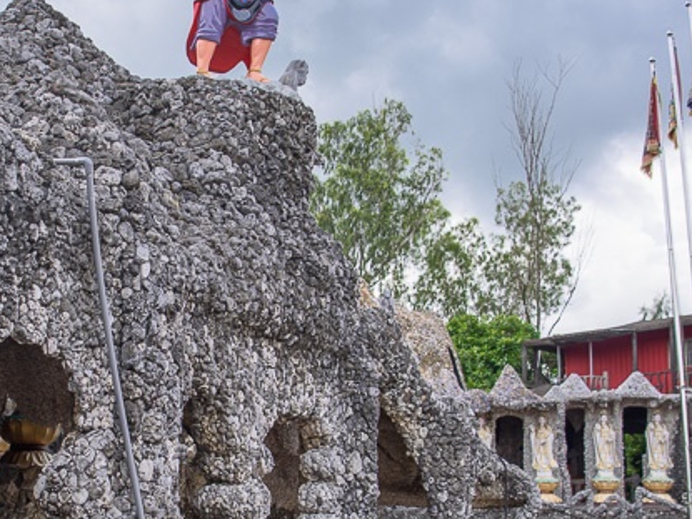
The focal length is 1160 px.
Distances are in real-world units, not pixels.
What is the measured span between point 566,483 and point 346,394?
19682mm

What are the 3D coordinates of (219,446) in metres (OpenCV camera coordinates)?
(-0.79, 1.17, 7.20)

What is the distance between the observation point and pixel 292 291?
8.05 m

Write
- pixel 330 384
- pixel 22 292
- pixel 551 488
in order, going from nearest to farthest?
1. pixel 22 292
2. pixel 330 384
3. pixel 551 488

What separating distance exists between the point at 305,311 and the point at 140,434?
2.50 meters

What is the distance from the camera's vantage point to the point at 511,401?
28.5 metres

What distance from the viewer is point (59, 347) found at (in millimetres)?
5514

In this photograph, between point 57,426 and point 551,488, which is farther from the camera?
point 551,488

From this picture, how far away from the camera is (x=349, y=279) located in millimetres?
9089

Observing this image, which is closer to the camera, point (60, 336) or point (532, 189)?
point (60, 336)

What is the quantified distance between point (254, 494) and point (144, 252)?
1.95m

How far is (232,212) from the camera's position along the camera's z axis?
25.0ft

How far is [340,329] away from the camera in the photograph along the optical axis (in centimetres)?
875

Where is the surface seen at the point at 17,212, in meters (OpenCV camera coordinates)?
(-1.53, -0.23, 5.33)

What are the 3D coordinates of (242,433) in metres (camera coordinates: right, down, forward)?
(-0.65, 1.09, 7.26)

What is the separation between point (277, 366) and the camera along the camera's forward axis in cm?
791

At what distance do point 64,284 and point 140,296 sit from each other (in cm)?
55

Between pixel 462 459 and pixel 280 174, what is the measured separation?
3718mm

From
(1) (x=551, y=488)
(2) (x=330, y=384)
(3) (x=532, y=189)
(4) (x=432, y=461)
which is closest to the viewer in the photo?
(2) (x=330, y=384)

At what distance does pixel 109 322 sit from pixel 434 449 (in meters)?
5.55

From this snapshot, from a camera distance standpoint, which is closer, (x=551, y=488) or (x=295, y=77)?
(x=295, y=77)

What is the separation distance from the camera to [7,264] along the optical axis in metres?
5.21

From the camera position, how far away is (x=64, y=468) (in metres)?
5.44
